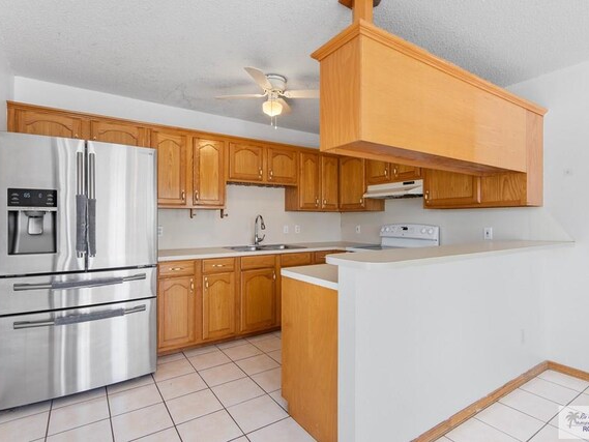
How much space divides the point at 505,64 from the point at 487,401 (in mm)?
2462

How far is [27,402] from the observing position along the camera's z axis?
6.97 feet

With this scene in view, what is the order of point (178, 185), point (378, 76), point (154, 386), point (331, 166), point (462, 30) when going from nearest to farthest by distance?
point (378, 76), point (462, 30), point (154, 386), point (178, 185), point (331, 166)

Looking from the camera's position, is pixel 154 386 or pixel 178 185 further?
pixel 178 185

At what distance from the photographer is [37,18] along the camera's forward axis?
2.04 m

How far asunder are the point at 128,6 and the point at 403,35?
5.56ft

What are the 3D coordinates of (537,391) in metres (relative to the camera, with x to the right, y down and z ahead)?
(1.75, 1.23, 2.30)

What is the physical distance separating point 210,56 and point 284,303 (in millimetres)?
1872

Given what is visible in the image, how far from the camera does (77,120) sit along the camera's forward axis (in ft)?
9.21

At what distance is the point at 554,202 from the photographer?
103 inches

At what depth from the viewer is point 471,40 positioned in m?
2.18

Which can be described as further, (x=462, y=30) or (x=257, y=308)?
(x=257, y=308)

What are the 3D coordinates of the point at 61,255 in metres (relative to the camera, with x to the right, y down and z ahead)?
(-1.54, 0.23, 2.22)

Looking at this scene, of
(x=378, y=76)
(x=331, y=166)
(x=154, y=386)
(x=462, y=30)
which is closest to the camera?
(x=378, y=76)

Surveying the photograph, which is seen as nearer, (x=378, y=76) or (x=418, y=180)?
(x=378, y=76)

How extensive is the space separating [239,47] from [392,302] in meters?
1.98

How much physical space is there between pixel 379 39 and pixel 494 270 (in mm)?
1644

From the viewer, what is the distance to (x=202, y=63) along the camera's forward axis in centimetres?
257

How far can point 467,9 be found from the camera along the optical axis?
185 centimetres

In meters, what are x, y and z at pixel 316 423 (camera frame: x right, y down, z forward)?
(0.12, 1.12, 1.80)

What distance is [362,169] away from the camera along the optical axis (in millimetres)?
4023

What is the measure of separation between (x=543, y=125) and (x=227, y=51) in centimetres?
261

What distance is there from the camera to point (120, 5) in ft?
6.26
